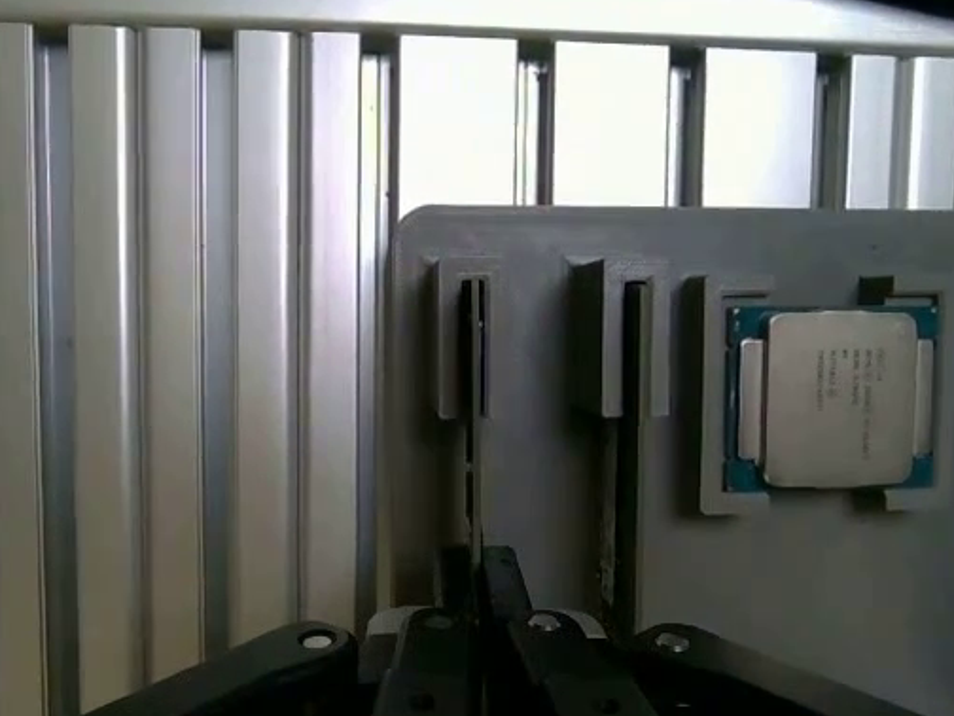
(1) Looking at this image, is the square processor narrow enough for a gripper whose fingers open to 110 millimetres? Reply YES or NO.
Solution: YES
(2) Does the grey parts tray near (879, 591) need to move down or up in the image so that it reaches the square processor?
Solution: up
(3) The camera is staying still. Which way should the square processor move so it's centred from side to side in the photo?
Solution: left
